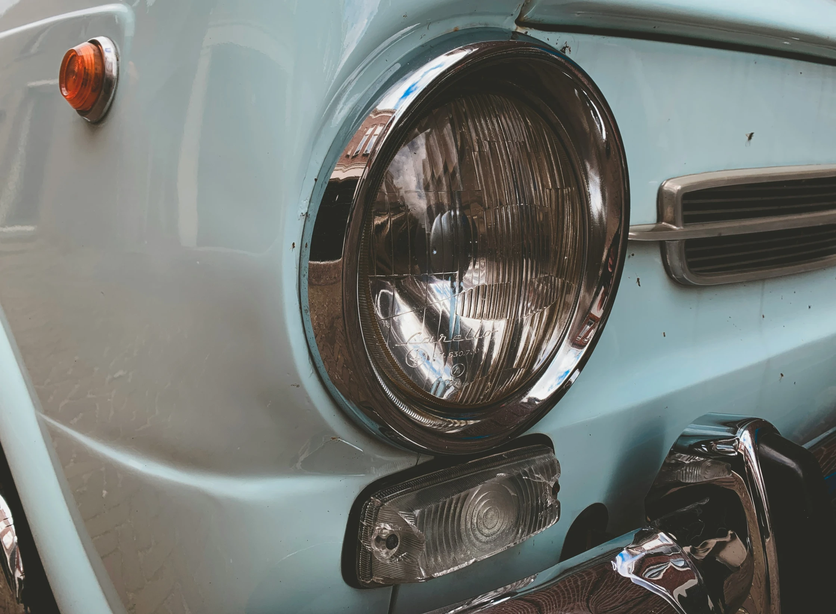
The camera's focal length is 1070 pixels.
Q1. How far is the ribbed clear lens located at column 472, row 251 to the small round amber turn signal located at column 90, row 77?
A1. About 0.228 metres

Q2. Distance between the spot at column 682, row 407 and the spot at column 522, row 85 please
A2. About 0.289 metres

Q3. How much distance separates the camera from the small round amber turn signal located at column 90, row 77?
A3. About 0.580 metres

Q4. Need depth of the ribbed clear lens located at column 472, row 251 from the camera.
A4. About 0.595 metres

